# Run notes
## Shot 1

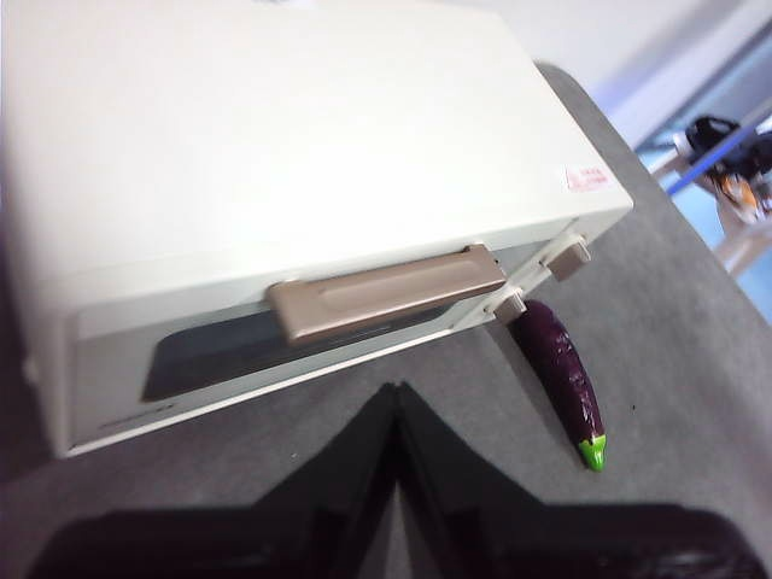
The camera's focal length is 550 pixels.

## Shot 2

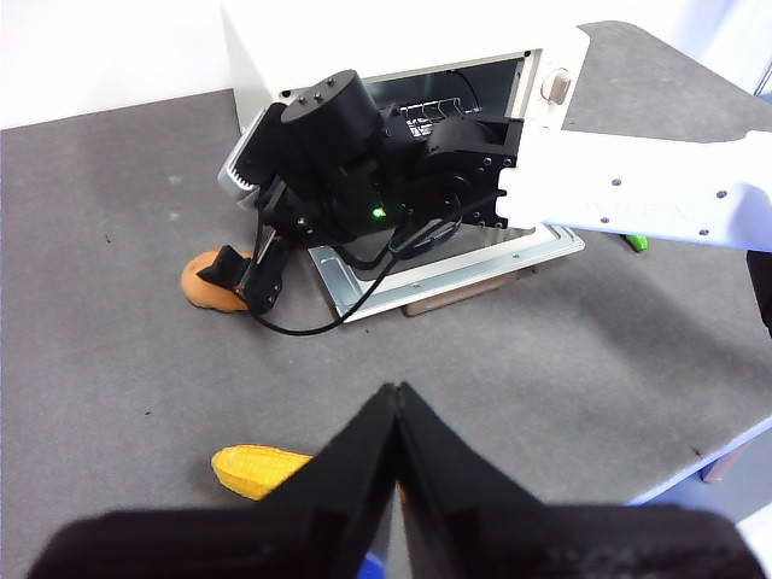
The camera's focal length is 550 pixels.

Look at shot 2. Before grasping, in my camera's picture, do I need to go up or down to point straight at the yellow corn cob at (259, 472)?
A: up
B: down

B

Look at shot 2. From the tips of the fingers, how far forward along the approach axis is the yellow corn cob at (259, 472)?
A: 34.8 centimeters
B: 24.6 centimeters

B

